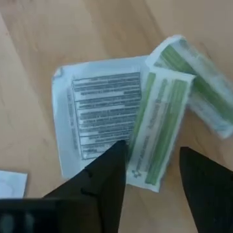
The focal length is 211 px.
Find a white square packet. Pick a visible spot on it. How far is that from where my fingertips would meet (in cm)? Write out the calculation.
Where the fingertips would meet: pixel (152, 154), depth ~ 11.0 cm
White square packet: pixel (94, 116), depth ~ 11.0 cm
Forward = object depth - fingertip depth = 11.0 - 11.0 = 0.0 cm
Right of the fingertips ~ -3.1 cm
Down from the fingertips ~ -2.0 cm
Distance = sqrt(forward**2 + right**2 + down**2) = sqrt(0.0**2 + (-3.1)**2 + (-2.0)**2) = 3.7 cm
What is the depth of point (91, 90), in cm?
11.1
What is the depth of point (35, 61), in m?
0.111
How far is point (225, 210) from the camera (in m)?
0.063
